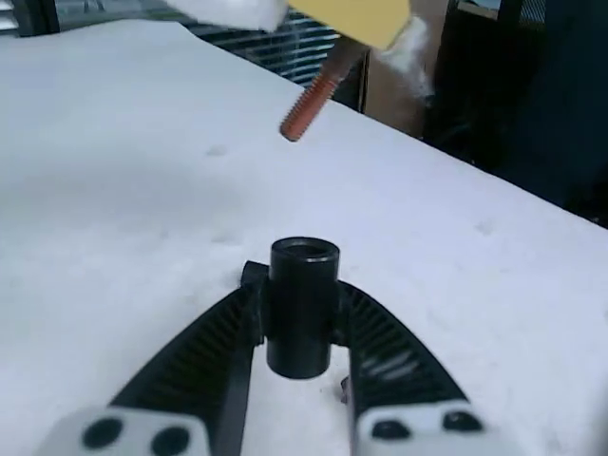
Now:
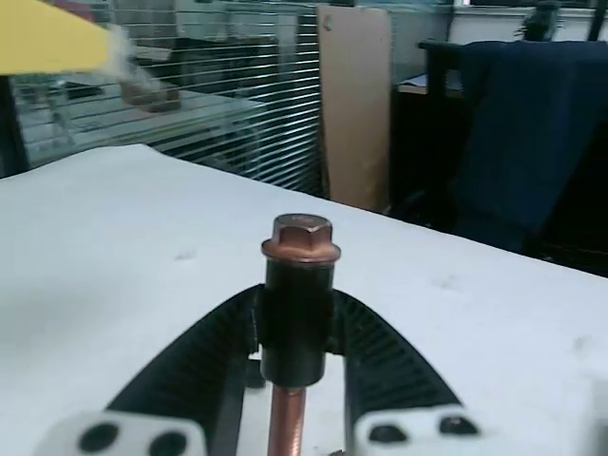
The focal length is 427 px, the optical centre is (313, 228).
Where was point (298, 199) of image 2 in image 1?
[337, 112]
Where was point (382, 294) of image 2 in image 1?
[413, 228]
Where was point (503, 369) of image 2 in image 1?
[528, 324]
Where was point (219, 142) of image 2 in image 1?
[255, 36]
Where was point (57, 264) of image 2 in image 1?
[80, 138]
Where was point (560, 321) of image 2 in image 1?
[593, 287]
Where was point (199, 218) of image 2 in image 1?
[230, 115]
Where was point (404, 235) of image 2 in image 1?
[444, 169]
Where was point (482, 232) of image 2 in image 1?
[524, 180]
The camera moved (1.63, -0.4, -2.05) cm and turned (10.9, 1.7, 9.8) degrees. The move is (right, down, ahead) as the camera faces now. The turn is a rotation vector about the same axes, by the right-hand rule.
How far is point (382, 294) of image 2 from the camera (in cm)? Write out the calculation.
Same point in image 1: (413, 228)
Lens distortion: small
Corrected for the turn = (413, 228) rotated by (-10.9, -1.7, -9.8) degrees = (407, 293)
Disparity in x = 407 - 382 = 25 px
Pixels from centre = 407 - 313 = 94 px
Depth = (focal length * move right - pixels from centre * move ahead) / disparity = (427 * 1.63 - 94 * (-2.05)) / 25 = (696.01 - (-192.7)) / 25 = 888.71 / 25 = 35.5 cm
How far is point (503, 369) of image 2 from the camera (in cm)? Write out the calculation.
Same point in image 1: (528, 324)
Lens distortion: small
Corrected for the turn = (528, 324) rotated by (-10.9, -1.7, -9.8) degrees = (544, 372)
Disparity in x = 544 - 503 = 41 px
Pixels from centre = 544 - 313 = 231 px
Depth = (focal length * move right - pixels from centre * move ahead) / disparity = (427 * 1.63 - 231 * (-2.05)) / 41 = (696.01 - (-473.55)) / 41 = 1169.56 / 41 = 28.5 cm
